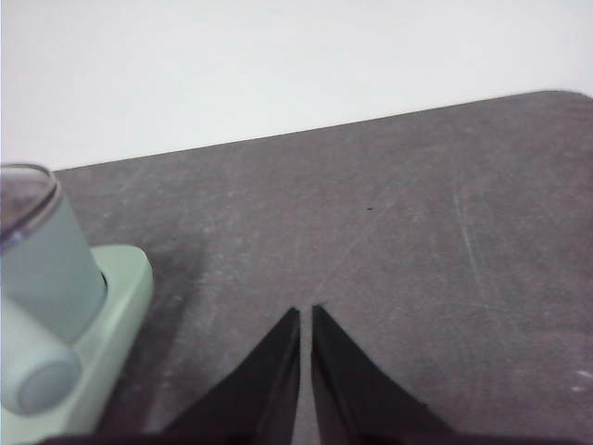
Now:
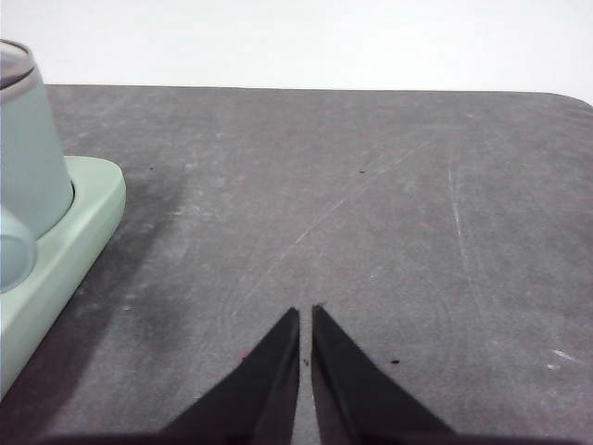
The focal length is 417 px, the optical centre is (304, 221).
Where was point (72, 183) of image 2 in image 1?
[102, 273]
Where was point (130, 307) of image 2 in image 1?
[169, 384]
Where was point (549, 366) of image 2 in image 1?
[574, 389]
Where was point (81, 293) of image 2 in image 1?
[124, 376]
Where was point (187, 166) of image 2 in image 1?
[205, 230]
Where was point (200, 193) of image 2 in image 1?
[220, 256]
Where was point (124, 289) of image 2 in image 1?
[162, 367]
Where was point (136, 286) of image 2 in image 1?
[172, 361]
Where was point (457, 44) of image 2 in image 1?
[444, 62]
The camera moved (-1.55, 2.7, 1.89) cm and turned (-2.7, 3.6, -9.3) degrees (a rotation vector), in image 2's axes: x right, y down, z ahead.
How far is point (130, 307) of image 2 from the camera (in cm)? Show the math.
In image 1: (169, 384)
Lens distortion: small
With the camera's turn undone = (169, 384) rotated by (2.7, -3.6, 9.3) degrees = (118, 339)
Disparity in y = 339 − 307 = 32 px
Pixels from centre = 339 − 221 = 118 px
Depth = (focal length × move down − pixels from centre × move ahead) / disparity = (417 × 2.7 − 118 × 1.89) / 32 = (1125.9 − 223.02) / 32 = 902.88 / 32 = 28.2 cm
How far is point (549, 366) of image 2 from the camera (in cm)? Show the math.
In image 1: (574, 389)
Lens distortion: small
With the camera's turn undone = (574, 389) rotated by (2.7, -3.6, 9.3) degrees = (507, 398)
Disparity in x = 507 − 549 = -42 px
Pixels from centre = 507 − 304 = 203 px
Depth = (focal length × move right − pixels from centre × move ahead) / disparity = (417 × (-1.55) − 203 × 1.89) / (-42) = (-646.35 − 383.67) / (-42) = -1030.02 / (-42) = 24.5 cm
